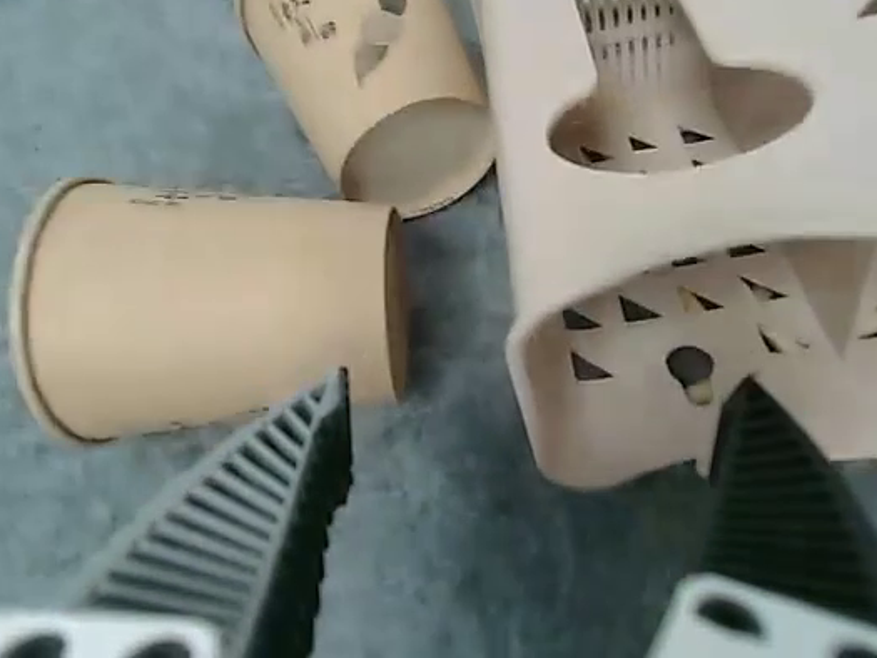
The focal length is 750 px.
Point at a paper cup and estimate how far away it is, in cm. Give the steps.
Position in the image: (341, 7)
Edge pixels: (290, 105), (448, 11)
Size in pixels = sqrt((448 - 290)^2 + (105 - 11)^2) = 184 px
Real size: about 5.6 cm
Distance = focal length * real size / size in pixels = 750 * 5.6 / 184 = 22.8 cm
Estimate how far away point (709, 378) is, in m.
0.20
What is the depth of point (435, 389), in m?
0.21
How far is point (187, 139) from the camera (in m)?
0.28
